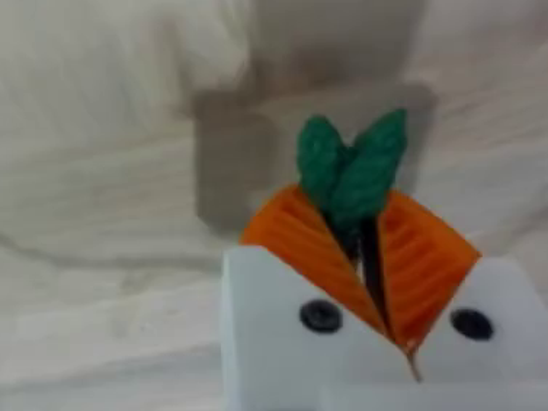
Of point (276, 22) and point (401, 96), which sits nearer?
point (276, 22)

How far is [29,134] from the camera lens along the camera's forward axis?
23.8 centimetres

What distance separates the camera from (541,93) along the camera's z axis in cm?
25.9

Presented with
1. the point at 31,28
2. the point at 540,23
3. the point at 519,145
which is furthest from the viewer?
the point at 519,145

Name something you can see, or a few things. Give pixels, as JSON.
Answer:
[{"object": "vegetable", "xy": [352, 167]}]

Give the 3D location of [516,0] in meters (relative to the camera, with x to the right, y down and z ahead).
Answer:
(0.101, -0.087, 0.239)

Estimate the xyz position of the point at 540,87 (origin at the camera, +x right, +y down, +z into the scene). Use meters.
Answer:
(0.119, -0.053, 0.258)

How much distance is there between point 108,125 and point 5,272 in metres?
0.100

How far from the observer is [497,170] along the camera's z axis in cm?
27.4

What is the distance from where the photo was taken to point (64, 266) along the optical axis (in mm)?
268

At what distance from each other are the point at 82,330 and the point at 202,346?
0.068m

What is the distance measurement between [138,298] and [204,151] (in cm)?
9.1

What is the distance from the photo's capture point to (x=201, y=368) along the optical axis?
30.3 cm

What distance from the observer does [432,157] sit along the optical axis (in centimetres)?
26.7

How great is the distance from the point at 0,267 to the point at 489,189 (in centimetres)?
25.2

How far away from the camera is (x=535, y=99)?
0.854ft

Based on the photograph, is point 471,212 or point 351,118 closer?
point 351,118

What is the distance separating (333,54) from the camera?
23.9 cm
